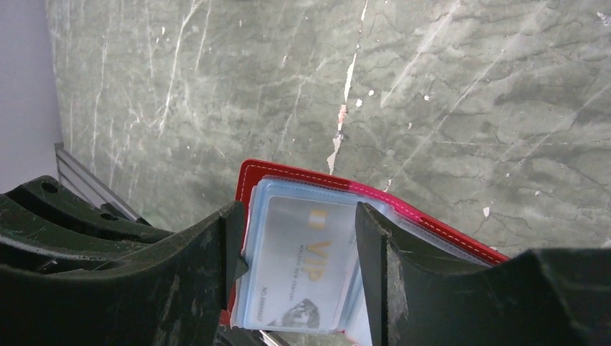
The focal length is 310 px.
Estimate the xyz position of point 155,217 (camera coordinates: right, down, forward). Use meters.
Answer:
(-0.175, 0.051, 0.348)

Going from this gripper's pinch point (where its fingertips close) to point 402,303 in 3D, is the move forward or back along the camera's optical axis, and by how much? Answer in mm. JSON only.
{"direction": "back", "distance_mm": 78}

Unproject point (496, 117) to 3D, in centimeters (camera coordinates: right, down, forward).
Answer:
(7.8, -2.3, 13.1)

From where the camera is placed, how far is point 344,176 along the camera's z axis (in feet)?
0.602

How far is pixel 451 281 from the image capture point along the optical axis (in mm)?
46

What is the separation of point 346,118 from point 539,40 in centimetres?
9.0

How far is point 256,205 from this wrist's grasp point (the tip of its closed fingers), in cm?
2.7

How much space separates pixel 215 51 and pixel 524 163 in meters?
0.208

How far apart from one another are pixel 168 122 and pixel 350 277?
0.722ft

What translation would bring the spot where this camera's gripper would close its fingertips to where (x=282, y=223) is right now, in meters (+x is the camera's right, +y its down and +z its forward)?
(-0.010, 0.008, 0.015)

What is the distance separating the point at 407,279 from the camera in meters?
0.067

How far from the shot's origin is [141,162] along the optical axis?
343mm

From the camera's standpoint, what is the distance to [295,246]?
6.68 inches

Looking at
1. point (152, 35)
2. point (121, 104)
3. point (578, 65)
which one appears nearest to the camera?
point (578, 65)

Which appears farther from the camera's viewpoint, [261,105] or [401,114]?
[261,105]

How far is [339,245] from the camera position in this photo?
0.171 metres

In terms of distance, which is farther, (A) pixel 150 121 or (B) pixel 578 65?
(A) pixel 150 121

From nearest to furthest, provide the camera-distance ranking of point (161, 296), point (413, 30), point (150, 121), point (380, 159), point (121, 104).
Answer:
1. point (161, 296)
2. point (413, 30)
3. point (380, 159)
4. point (150, 121)
5. point (121, 104)

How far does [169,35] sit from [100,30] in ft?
0.467

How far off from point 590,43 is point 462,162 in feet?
0.198

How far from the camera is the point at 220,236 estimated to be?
0.113 m

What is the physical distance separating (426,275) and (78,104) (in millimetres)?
521

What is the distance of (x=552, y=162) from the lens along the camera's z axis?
0.122m

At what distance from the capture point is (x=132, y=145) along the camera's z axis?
349 millimetres

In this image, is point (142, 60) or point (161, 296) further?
point (142, 60)

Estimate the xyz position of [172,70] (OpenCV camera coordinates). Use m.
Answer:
(-0.121, -0.088, 0.272)

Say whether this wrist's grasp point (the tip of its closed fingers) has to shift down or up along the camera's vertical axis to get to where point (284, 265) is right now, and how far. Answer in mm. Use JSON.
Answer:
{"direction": "down", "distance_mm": 33}
